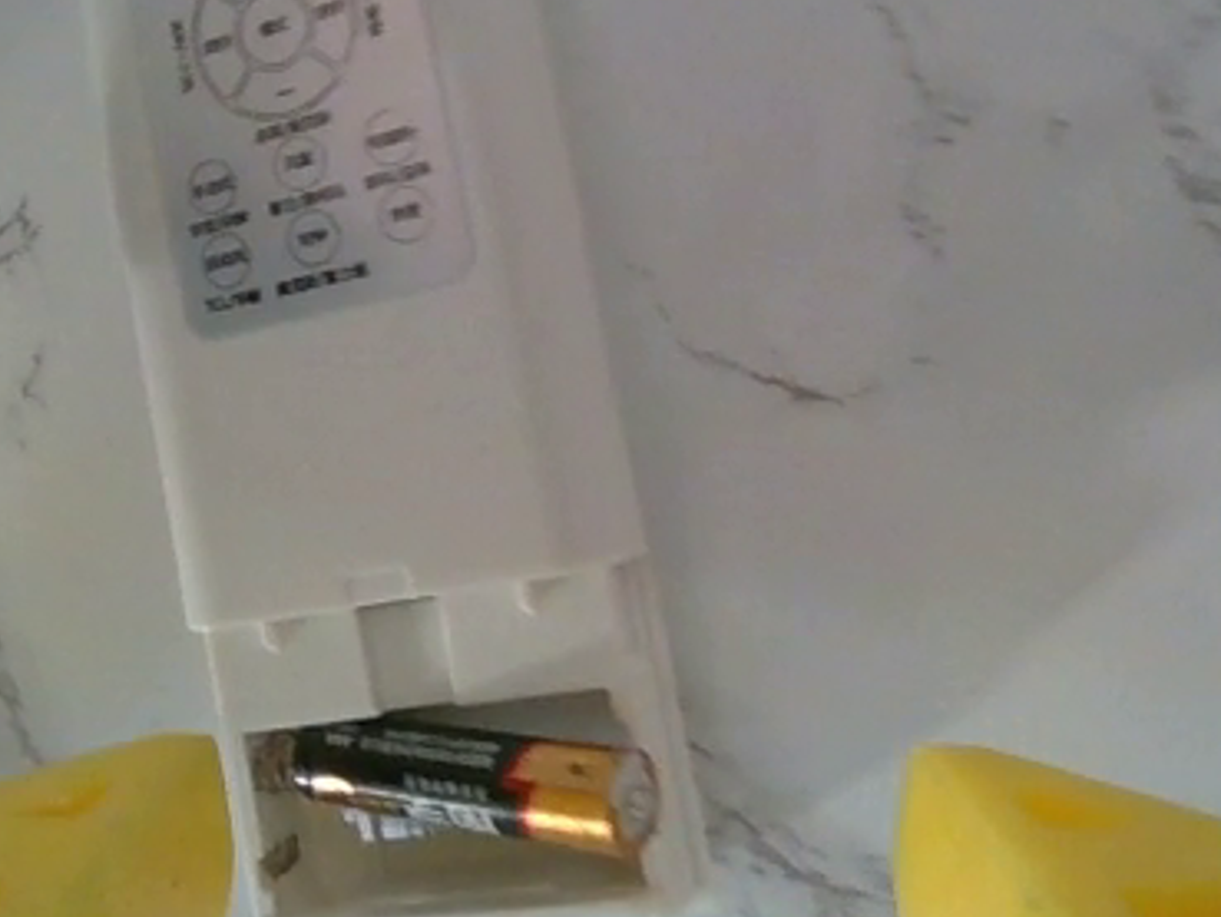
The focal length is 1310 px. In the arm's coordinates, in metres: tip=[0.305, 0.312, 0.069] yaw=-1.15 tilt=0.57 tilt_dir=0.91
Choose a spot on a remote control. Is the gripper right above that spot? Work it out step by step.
Remote control: pixel (342, 425)
Spot straight below the gripper: (713, 652)
Error right in the image ≈ -0.037 m
Error up in the image ≈ 0.025 m
Image right, in the arm's axes = (cos(yaw), sin(yaw)) = (cos(-1.15), sin(-1.15)) = (0.408, -0.913)
Image up, in the arm's axes = (-sin(yaw), cos(yaw)) = (0.913, 0.408)
Move = error right * image right + error up * image up = -0.037 * (0.408, -0.913) + 0.025 * (0.913, 0.408) = (0.008, 0.044) m
Goal = tip + move = (0.305, 0.312) + (0.008, 0.044) = (0.313, 0.356) m
Length of the move = sqrt(0.008^2 + 0.044^2) = 0.045 m
Lined up (within 0.02 m)? 0.045 >= 0.02, so no
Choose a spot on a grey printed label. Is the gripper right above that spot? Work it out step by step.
Grey printed label: pixel (276, 44)
Spot straight below the gripper: (713, 652)
Error right in the image ≈ -0.045 m
Error up in the image ≈ 0.068 m
Image right, in the arm's axes = (cos(yaw), sin(yaw)) = (cos(-1.15), sin(-1.15)) = (0.408, -0.913)
Image up, in the arm's axes = (-sin(yaw), cos(yaw)) = (0.913, 0.408)
Move = error right * image right + error up * image up = -0.045 * (0.408, -0.913) + 0.068 * (0.913, 0.408) = (0.044, 0.069) m
Goal = tip + move = (0.305, 0.312) + (0.044, 0.069) = (0.349, 0.381) m
Length of the move = sqrt(0.044^2 + 0.069^2) = 0.082 m
Lined up (within 0.02 m)? 0.082 >= 0.02, so no
